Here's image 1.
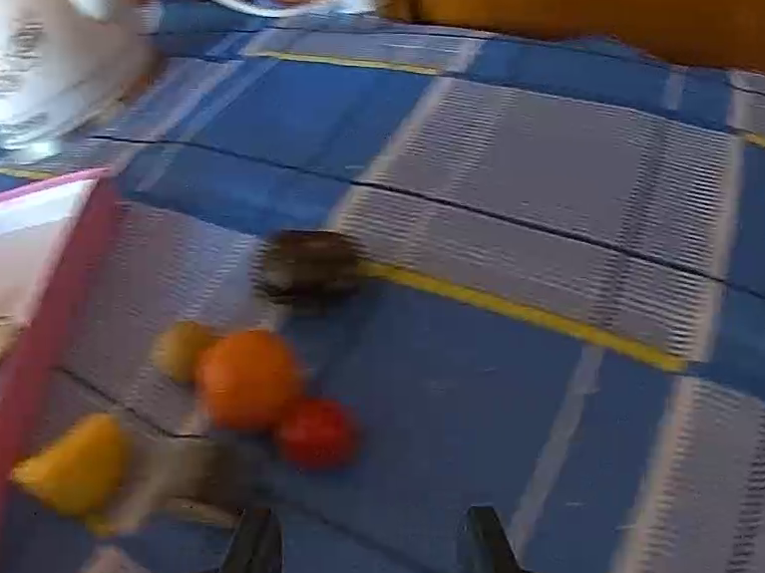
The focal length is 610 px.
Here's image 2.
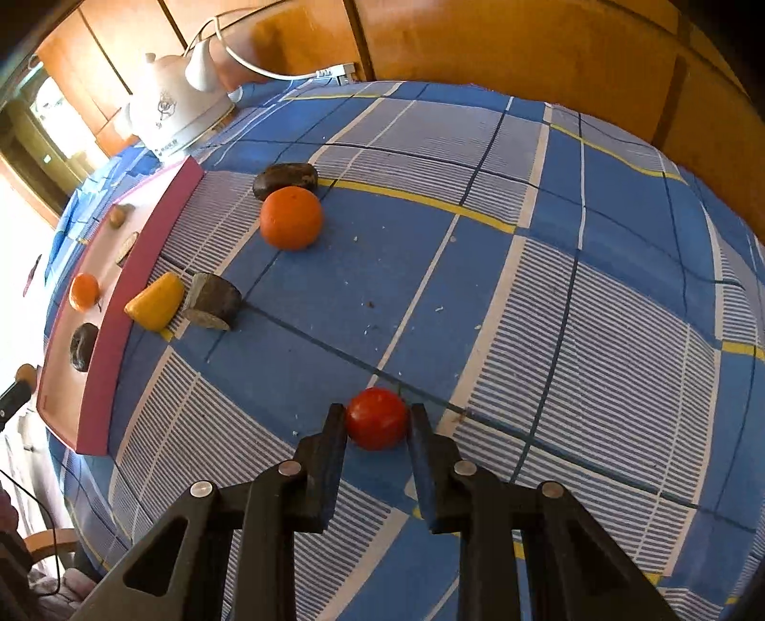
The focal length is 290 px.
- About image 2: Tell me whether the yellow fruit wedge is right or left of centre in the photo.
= left
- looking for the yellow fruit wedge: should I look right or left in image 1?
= left
